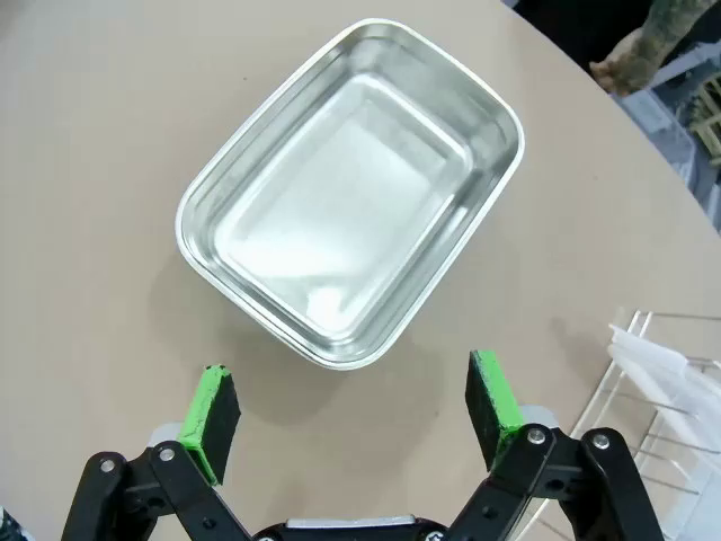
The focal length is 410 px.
<question>Point (257, 138) — depth? [cm] Use a full sentence.</question>
<answer>Point (257, 138) sits 23.3 centimeters from the camera.</answer>
<question>Point (224, 178) — depth? [cm] Use a full sentence.</question>
<answer>Point (224, 178) sits 22.7 centimeters from the camera.</answer>
<question>Point (549, 59) — depth? [cm] Use a full sentence.</question>
<answer>Point (549, 59) sits 30.5 centimeters from the camera.</answer>
<question>Point (434, 210) — depth? [cm] Use a full sentence.</question>
<answer>Point (434, 210) sits 26.5 centimeters from the camera.</answer>
<question>Point (189, 121) — depth? [cm] Use a full sentence.</question>
<answer>Point (189, 121) sits 24.7 centimeters from the camera.</answer>
<question>Point (559, 285) — depth? [cm] Use a full sentence.</question>
<answer>Point (559, 285) sits 27.8 centimeters from the camera.</answer>
<question>What's the depth of point (383, 372) in this frame? [cm] Use a full sentence.</question>
<answer>From the viewpoint of this photo, point (383, 372) is 24.9 centimeters away.</answer>
